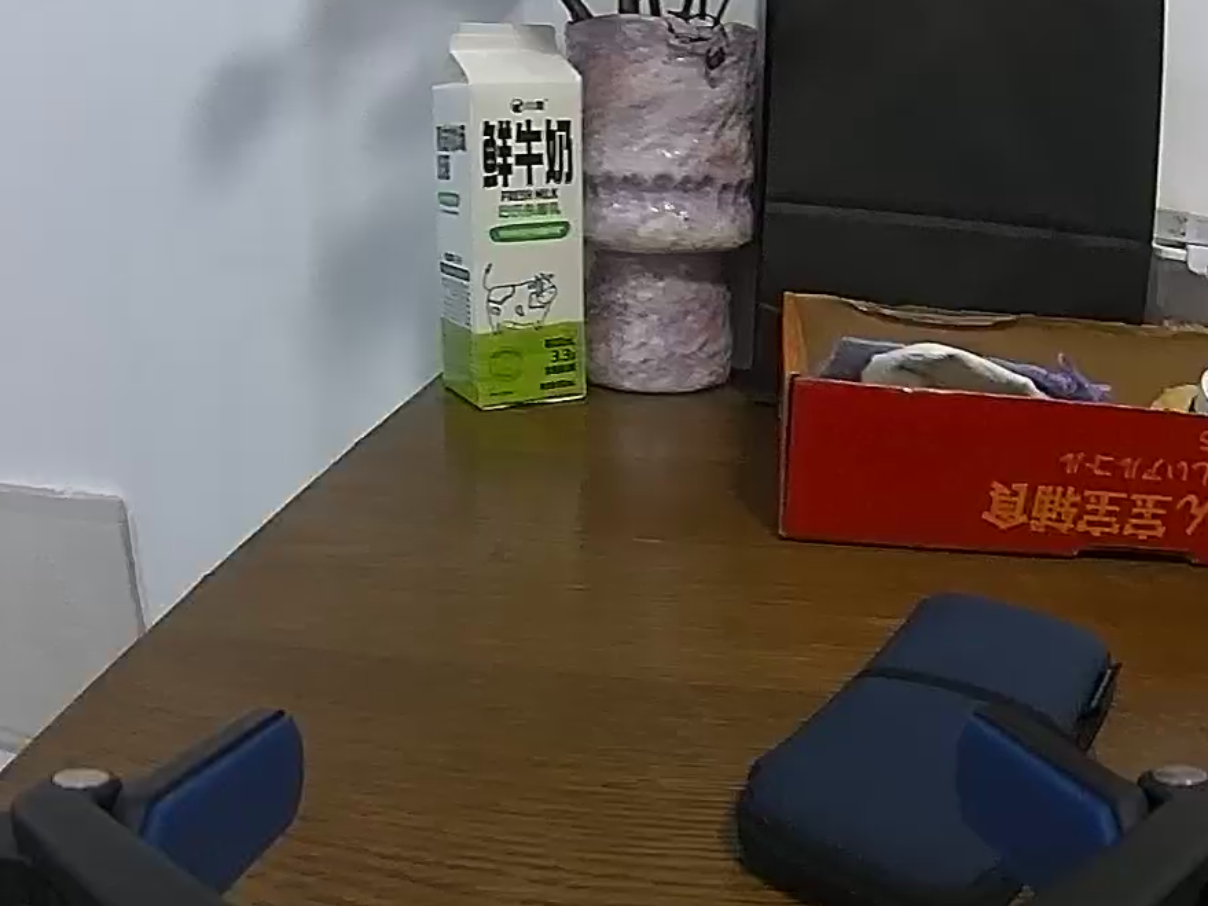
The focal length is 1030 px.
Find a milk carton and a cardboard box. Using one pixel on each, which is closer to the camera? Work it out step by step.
Milk carton: pixel (510, 109), depth ≈ 57.0 cm
Cardboard box: pixel (877, 462), depth ≈ 41.5 cm
Depths: 41.5 < 57.0
Answer: cardboard box
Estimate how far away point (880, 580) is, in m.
0.400
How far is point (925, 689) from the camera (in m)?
0.264
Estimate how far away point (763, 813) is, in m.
0.229
